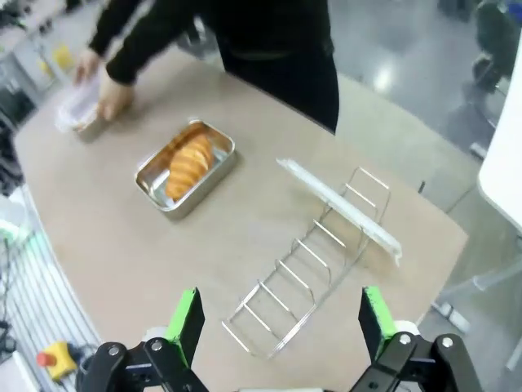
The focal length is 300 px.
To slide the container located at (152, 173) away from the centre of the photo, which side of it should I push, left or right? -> right
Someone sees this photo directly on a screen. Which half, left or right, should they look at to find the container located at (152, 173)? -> left
